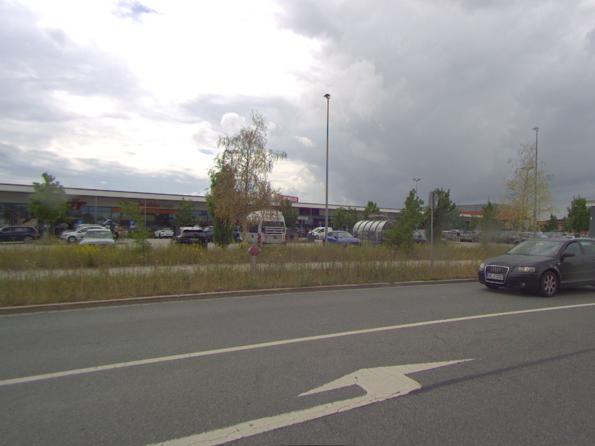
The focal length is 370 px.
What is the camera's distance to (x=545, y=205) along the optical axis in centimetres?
2205

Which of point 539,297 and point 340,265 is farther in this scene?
point 340,265

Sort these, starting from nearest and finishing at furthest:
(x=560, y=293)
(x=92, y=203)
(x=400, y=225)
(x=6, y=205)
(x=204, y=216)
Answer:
1. (x=560, y=293)
2. (x=400, y=225)
3. (x=6, y=205)
4. (x=92, y=203)
5. (x=204, y=216)

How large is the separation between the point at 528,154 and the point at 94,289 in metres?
25.2

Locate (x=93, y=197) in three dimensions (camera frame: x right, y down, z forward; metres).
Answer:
(-30.20, -3.64, 55.92)

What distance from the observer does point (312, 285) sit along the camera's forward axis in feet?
30.1

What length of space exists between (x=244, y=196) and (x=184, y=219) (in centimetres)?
4410

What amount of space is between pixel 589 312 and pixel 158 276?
9008 millimetres

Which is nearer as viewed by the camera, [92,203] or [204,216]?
[92,203]

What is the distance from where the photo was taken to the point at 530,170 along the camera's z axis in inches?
891

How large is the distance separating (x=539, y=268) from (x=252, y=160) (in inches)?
445

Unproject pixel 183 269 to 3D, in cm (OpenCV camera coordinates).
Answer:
(-315, 125, 1033)

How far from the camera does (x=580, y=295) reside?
8.38 metres

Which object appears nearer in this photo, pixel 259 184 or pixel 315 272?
pixel 315 272

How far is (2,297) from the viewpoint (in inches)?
277

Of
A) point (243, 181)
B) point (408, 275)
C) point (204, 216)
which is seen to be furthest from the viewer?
point (204, 216)

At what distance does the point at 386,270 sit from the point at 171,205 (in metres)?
56.9

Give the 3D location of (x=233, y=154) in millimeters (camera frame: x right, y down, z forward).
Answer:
(-2779, -2882, 16248)

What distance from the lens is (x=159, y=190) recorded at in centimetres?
5691

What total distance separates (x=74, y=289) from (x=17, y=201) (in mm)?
54536

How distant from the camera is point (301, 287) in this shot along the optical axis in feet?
29.6

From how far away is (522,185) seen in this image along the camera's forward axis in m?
23.1

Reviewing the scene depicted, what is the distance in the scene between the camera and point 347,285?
954 centimetres
